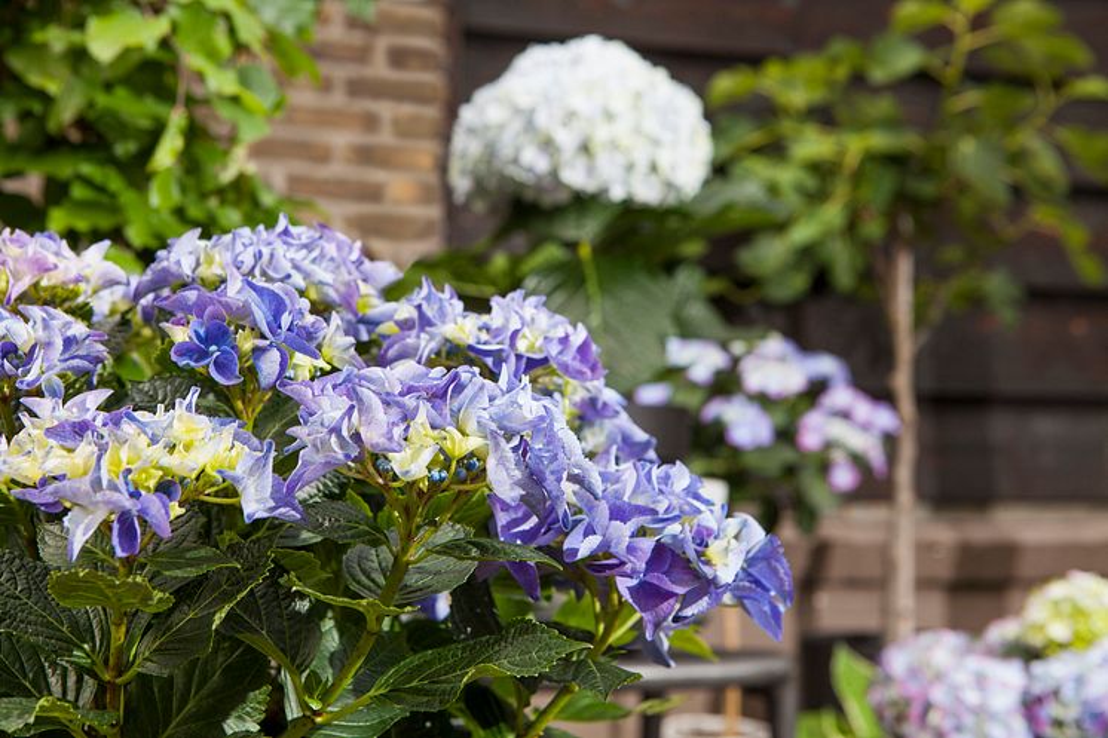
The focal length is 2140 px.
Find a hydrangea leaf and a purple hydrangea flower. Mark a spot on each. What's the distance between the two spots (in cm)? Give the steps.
Hydrangea leaf: at (473, 664), depth ≈ 119.0 cm
Purple hydrangea flower: at (284, 266), depth ≈ 129.2 cm
Difference in the image plane ≈ 25.5 cm
Depth difference = 129.2 − 119.0 = 10.2 cm
Distance = √(difference in the image plane² + depth difference²) = √(25.5² + 10.2²) = 27.5 cm
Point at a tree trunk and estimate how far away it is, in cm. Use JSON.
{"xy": [903, 450], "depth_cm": 346.9}
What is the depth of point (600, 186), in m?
2.536
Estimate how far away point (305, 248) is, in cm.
132.3
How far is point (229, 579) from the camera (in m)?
1.175
